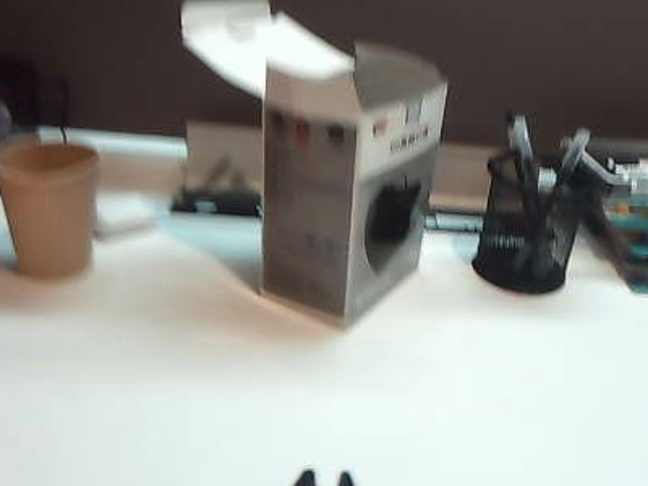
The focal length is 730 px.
### How far into the scene is the spot at pixel 213,21, counting from the camera?
The camera is 557 millimetres from the spot at pixel 213,21.

### Is the spot at pixel 415,214 less than 400 millimetres away from where the picture was taken? Write 1 for yes and 0 for no.
0

### If I'm looking through this camera, how far away is the spot at pixel 20,389?
478 millimetres from the camera.

### For this image, determine the depth of the spot at pixel 193,256.
Approximately 632 millimetres.

